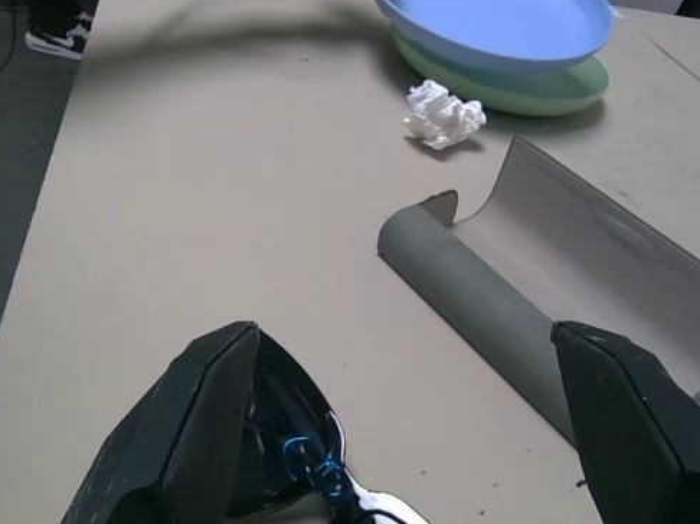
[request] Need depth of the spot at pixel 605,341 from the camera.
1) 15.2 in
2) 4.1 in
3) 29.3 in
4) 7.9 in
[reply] 2)
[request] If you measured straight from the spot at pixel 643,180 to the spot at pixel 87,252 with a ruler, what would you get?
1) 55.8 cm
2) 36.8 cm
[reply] 2)
